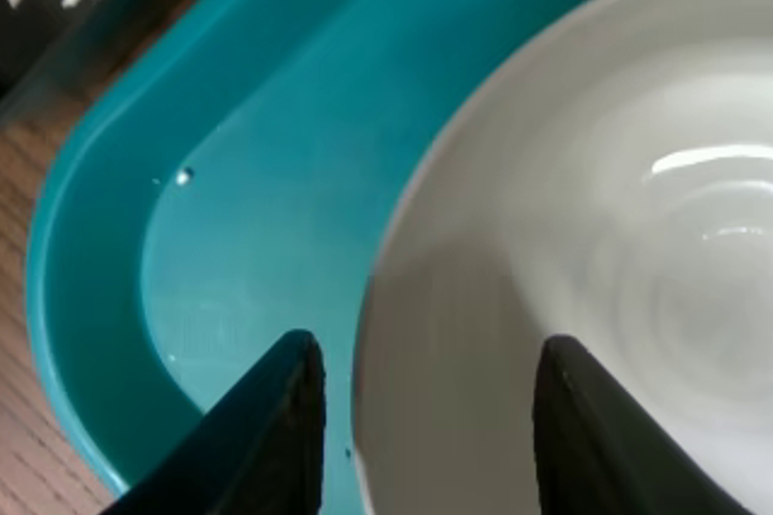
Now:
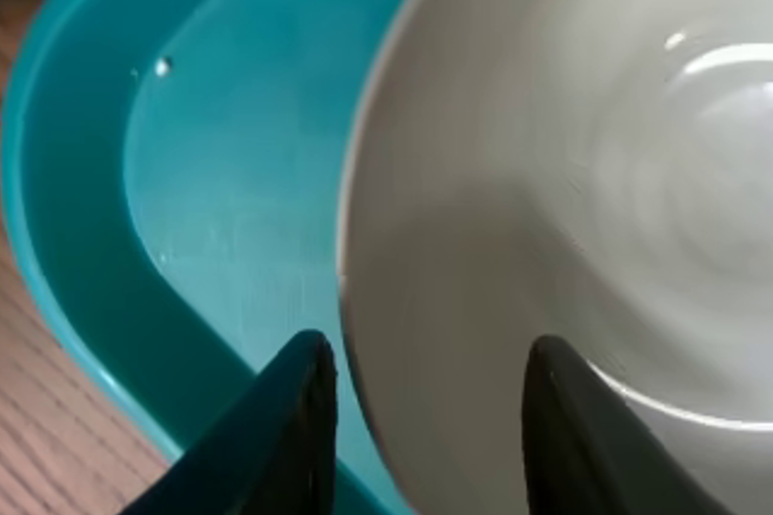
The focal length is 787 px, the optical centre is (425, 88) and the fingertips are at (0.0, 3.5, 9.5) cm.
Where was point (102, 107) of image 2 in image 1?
[128, 210]
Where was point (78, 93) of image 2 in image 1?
[106, 200]
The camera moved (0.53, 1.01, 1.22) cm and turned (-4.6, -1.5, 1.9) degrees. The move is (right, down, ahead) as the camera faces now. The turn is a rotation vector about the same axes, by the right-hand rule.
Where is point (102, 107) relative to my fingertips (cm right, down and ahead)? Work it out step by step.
Match in image 1: (128, 210)
Lens distortion: small
With the camera's turn undone = (128, 210) rotated by (4.6, 1.5, -1.9) degrees = (157, 154)
Disparity in x = 157 - 102 = 55 px
Pixels from centre = 157 - 425 = -268 px
Depth = (focal length * move right - pixels from centre * move ahead) / disparity = (787 * 0.53 - (-268) * 1.22) / 55 = (417.11 - (-326.96)) / 55 = 744.07 / 55 = 13.5 cm
Right of the camera = (x - centre x) * depth / focal length = (102 - 425) * 13.5 / 787 = -5.5 cm
Down from the camera = (y - centre y) * depth / focal length = (107 - 88) * 13.5 / 787 = 0.3 cm
From the fingertips = (right, down, depth) - fingertips = (-5.5, 0.3, 13.5) - (0.0, 3.5, 9.5) = (-5.5, -3.2, 4.0) cm
Would closing now pinch that exact spot? no
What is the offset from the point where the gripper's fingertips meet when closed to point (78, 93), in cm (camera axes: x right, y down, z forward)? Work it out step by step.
Match in image 1: (106, 200)
Lens distortion: small
With the camera's turn undone = (106, 200) rotated by (4.6, 1.5, -1.9) degrees = (135, 145)
Disparity in x = 135 - 78 = 57 px
Pixels from centre = 135 - 425 = -290 px
Depth = (focal length * move right - pixels from centre * move ahead) / disparity = (787 * 0.53 - (-290) * 1.22) / 57 = (417.11 - (-353.8)) / 57 = 770.91 / 57 = 13.5 cm
Right of the camera = (x - centre x) * depth / focal length = (78 - 425) * 13.5 / 787 = -6.0 cm
Down from the camera = (y - centre y) * depth / focal length = (93 - 88) * 13.5 / 787 = 0.1 cm
From the fingertips = (right, down, depth) - fingertips = (-6.0, 0.1, 13.5) - (0.0, 3.5, 9.5) = (-6.0, -3.4, 4.0) cm
Would closing now pinch that exact spot? no
